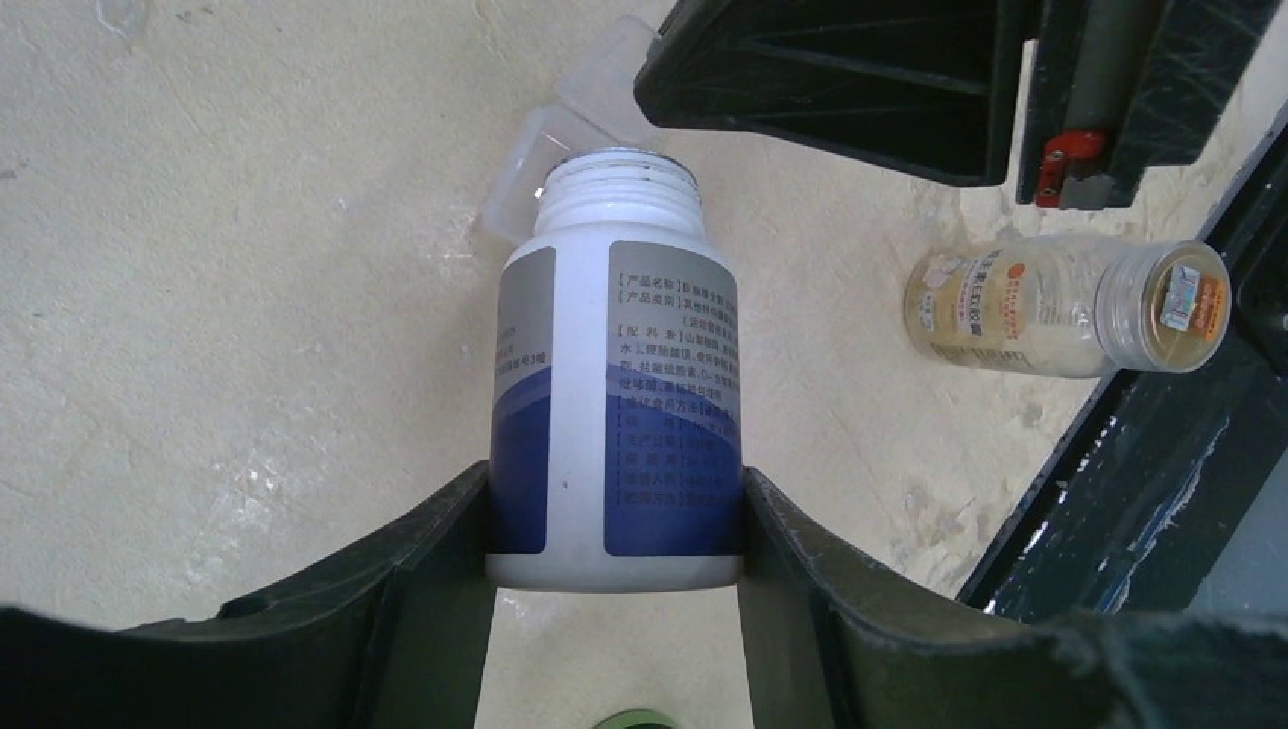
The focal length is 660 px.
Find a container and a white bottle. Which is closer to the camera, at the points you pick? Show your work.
Container: at (1053, 304), depth ≈ 21.2 cm
White bottle: at (614, 489), depth ≈ 10.8 cm
Compare the depths: 10.8 < 21.2
Closer: white bottle
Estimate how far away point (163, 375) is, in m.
0.19
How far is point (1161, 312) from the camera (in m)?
0.19
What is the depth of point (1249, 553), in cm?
35.5
